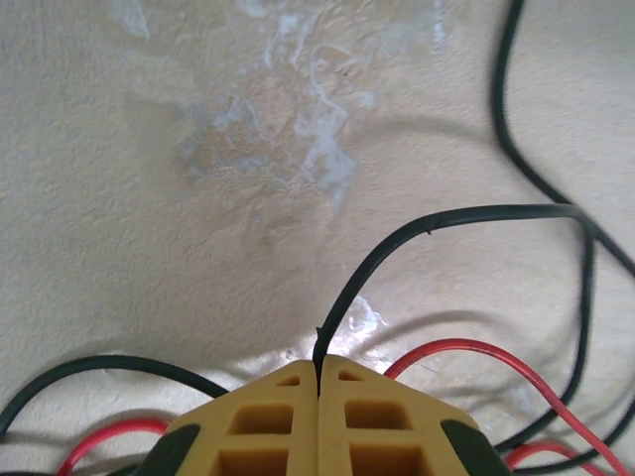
(1) Estimate how far from the lens pixel (535, 217) is.
Solution: 115 millimeters
(2) Estimate how far from the lens pixel (329, 351) is.
Solution: 110 millimeters
(3) Estimate how far from the lens pixel (274, 116) is.
Solution: 91 millimeters
(4) Estimate how far from the lens pixel (583, 429) is.
Solution: 127 millimeters
(5) Estimate how far from the lens pixel (119, 341) is.
Solution: 95 millimeters
(6) Estimate how far from the lens pixel (86, 159) is.
Solution: 84 millimeters
